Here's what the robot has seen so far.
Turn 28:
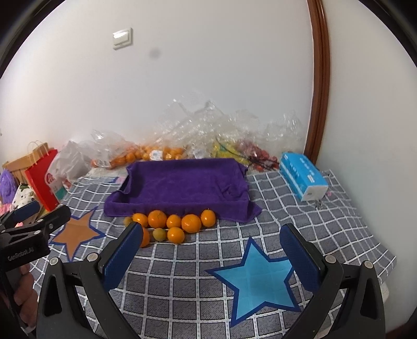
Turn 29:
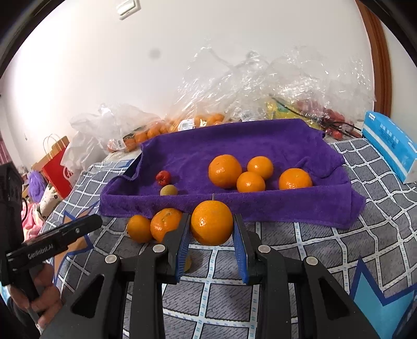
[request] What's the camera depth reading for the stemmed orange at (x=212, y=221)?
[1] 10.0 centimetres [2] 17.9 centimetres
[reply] 1
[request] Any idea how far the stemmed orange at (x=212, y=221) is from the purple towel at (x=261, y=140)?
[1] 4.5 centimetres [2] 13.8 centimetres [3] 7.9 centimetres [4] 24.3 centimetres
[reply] 4
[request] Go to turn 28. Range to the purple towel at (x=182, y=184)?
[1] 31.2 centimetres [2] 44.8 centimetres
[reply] 2
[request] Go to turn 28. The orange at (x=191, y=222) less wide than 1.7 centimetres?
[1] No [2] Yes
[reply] 1
